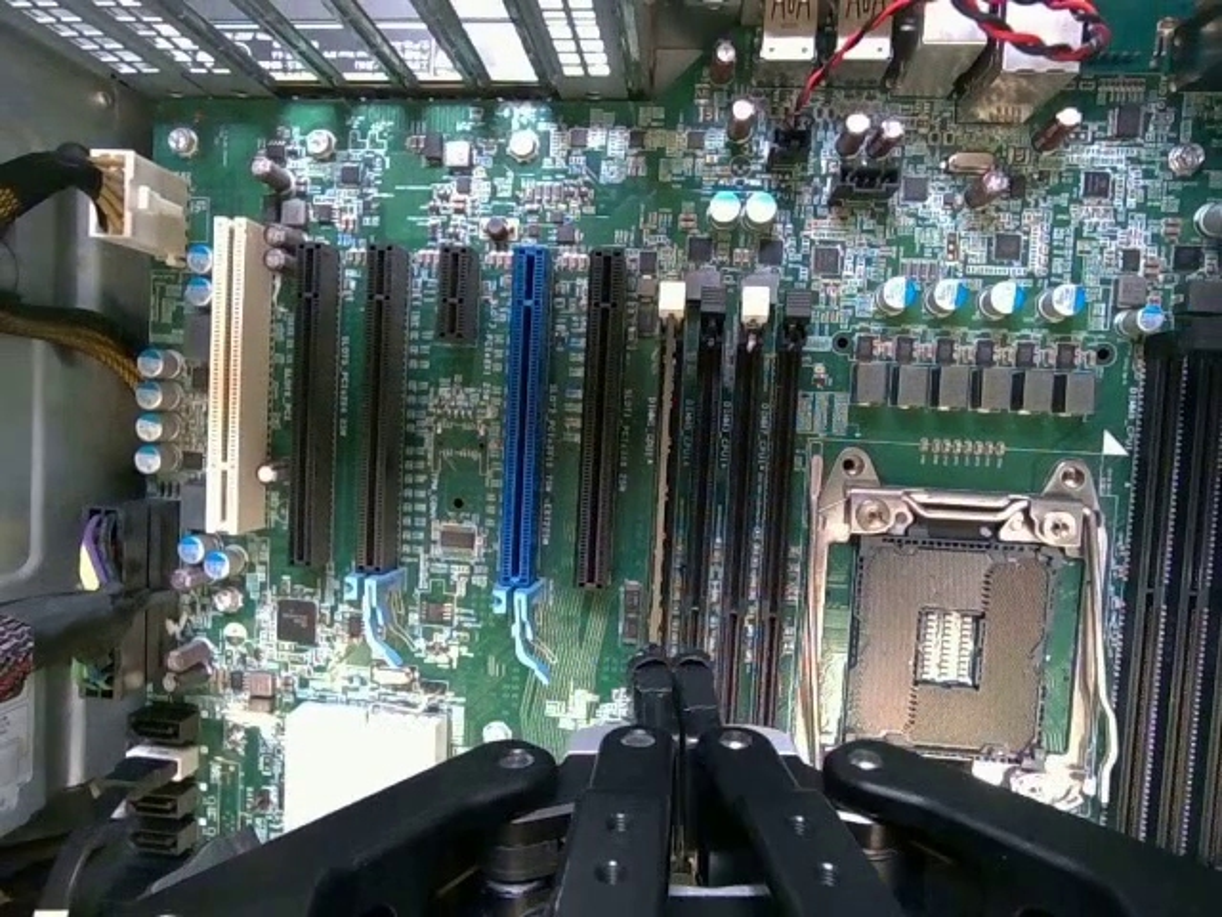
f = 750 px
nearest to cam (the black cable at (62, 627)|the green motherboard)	the black cable
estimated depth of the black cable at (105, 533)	19 centimetres
